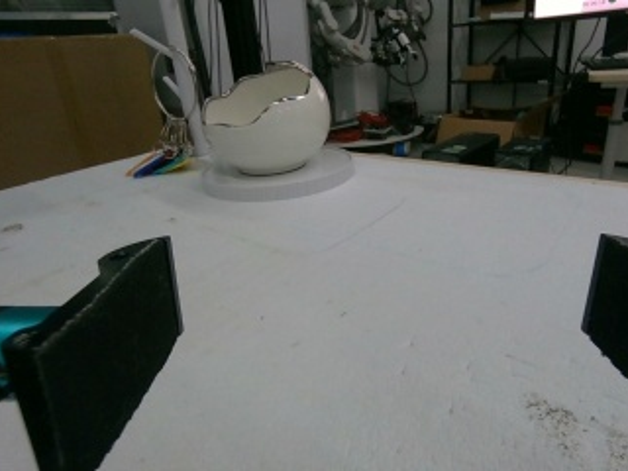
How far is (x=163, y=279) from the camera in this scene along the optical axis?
0.089 meters

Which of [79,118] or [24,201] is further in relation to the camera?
[79,118]

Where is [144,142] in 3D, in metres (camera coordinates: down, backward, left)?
(-0.417, -1.938, 0.753)

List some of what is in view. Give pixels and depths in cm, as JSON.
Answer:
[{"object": "bowl", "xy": [267, 118], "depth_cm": 39.6}]

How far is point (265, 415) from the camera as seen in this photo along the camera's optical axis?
0.566ft

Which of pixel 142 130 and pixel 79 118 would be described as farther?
pixel 142 130

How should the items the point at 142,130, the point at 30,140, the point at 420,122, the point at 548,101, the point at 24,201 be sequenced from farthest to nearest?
the point at 420,122
the point at 548,101
the point at 142,130
the point at 30,140
the point at 24,201

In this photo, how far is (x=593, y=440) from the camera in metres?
0.144

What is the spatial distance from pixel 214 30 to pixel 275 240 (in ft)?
4.282

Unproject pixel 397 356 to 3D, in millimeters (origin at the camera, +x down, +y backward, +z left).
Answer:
(56, -195, -39)

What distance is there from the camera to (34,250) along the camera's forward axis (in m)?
0.359

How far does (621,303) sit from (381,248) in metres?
0.212

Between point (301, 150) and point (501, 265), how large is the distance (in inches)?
9.39

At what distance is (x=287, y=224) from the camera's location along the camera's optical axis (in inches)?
13.87

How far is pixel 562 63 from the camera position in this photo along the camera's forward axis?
104.20 inches

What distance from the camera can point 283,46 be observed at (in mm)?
2387

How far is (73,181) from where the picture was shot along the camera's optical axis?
55.8cm

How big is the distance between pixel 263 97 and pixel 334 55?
255.8cm
